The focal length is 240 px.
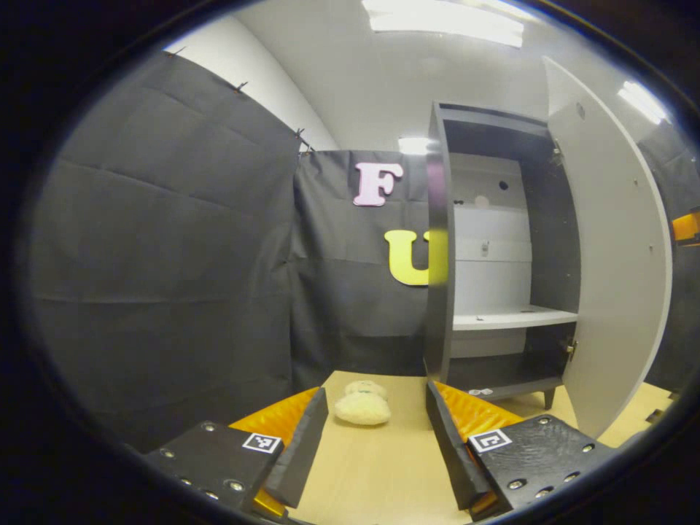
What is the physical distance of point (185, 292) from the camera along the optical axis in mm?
621

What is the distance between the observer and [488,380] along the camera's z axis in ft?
1.53

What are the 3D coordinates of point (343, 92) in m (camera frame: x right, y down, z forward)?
(-0.127, -2.175, 1.959)

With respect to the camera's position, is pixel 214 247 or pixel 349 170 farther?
pixel 349 170

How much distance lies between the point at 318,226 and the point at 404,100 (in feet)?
7.14

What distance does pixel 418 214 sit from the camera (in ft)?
4.07

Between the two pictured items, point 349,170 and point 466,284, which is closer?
point 466,284

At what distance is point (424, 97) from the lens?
1.86 m

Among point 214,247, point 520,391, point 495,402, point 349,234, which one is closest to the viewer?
point 520,391

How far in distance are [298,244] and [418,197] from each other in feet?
2.45

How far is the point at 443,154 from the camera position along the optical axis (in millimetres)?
464

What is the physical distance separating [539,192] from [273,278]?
1172 mm

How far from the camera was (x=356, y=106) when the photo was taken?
223.1cm

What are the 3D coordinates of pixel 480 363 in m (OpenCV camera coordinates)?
(0.401, 0.362, 0.584)

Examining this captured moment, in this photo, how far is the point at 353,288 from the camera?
1105 mm

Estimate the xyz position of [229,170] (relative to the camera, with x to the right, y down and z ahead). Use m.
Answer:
(-0.512, -0.430, 0.813)

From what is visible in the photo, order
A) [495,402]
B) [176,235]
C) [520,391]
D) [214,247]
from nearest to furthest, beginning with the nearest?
1. [520,391]
2. [495,402]
3. [176,235]
4. [214,247]

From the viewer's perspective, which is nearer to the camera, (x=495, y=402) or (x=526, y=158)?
(x=495, y=402)

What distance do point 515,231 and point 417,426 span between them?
79.6 centimetres

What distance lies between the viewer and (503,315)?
494mm

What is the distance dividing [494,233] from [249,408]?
1.25 m

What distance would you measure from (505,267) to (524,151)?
1.636 ft

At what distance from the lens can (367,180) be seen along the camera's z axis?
134.2 cm
